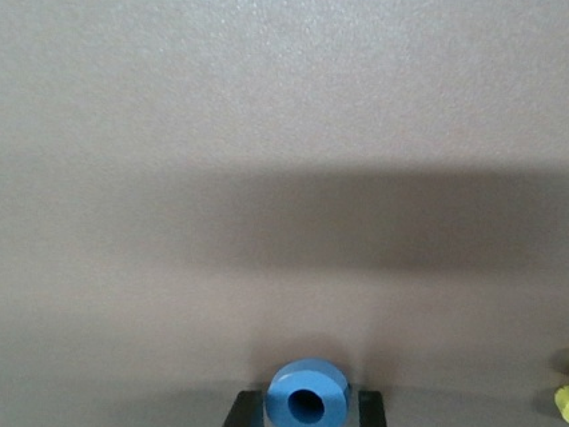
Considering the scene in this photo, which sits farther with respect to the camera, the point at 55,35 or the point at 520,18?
the point at 55,35

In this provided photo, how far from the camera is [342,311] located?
15.2 centimetres

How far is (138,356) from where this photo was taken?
16.6 centimetres

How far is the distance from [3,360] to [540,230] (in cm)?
17.0

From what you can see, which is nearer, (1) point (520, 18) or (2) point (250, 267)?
(1) point (520, 18)

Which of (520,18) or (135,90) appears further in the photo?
(135,90)

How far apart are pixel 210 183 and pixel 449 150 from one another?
6.7cm

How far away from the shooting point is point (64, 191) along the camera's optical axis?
0.158 meters

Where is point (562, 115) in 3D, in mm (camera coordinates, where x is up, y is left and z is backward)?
(26, -74, -130)

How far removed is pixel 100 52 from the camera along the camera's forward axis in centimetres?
14.8

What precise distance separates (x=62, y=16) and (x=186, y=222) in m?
0.064

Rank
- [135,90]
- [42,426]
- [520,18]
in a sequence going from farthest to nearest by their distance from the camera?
[42,426] → [135,90] → [520,18]

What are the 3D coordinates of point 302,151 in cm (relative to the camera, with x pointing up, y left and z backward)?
(1.7, -0.5, -14.4)

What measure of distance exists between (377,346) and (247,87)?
8.4 cm

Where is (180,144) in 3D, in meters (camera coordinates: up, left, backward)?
(0.019, 0.029, -0.149)

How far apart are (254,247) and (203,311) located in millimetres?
26

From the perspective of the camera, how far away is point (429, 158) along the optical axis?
5.46 inches

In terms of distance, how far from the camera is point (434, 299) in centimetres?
14.6

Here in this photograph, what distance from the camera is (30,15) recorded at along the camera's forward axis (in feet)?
0.488

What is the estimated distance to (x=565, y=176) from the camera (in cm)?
13.3

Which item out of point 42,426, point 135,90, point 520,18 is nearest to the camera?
point 520,18

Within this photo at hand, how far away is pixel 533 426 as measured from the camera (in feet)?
0.491

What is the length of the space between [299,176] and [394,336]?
5.5 cm
